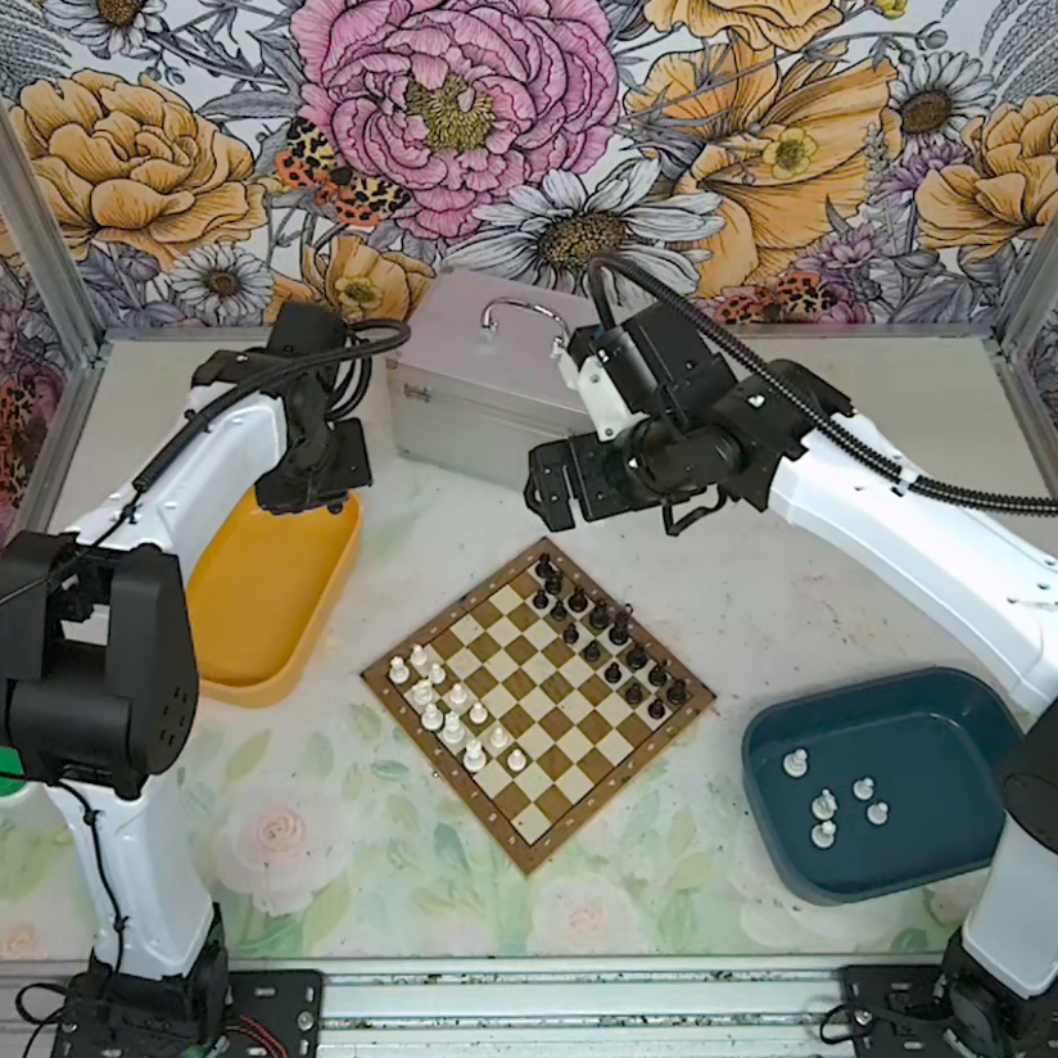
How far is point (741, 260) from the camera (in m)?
1.204
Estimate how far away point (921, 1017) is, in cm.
74.7
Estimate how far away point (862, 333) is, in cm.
129.2
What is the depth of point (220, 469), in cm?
60.4
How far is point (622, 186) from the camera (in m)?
1.123
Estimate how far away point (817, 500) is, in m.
0.552
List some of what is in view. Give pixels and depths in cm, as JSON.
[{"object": "aluminium base rail", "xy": [726, 1018], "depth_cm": 76.9}, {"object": "wooden chess board", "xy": [520, 700], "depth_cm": 91.3}]
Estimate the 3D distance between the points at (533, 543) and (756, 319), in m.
0.476
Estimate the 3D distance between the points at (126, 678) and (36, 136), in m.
0.786
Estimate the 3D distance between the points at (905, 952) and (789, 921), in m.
0.094
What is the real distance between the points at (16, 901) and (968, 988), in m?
0.736
